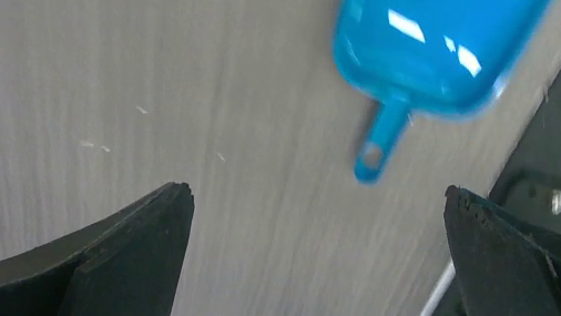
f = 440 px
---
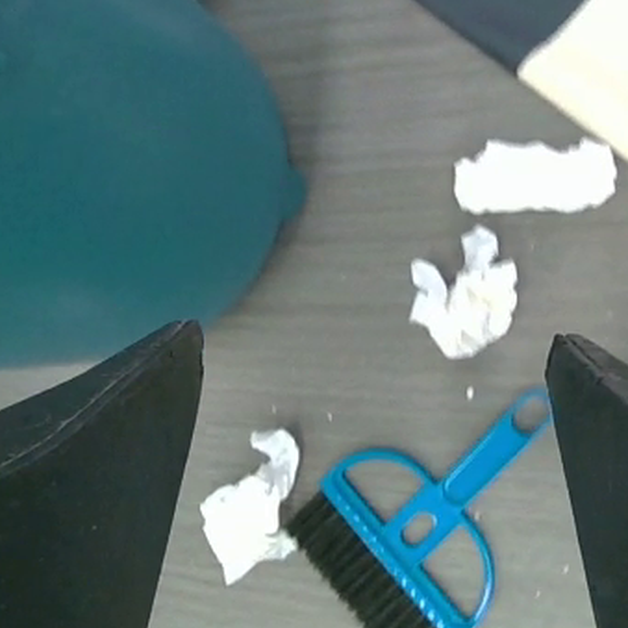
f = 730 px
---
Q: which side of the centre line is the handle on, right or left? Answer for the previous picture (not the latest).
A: right
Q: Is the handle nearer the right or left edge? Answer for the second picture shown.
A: right
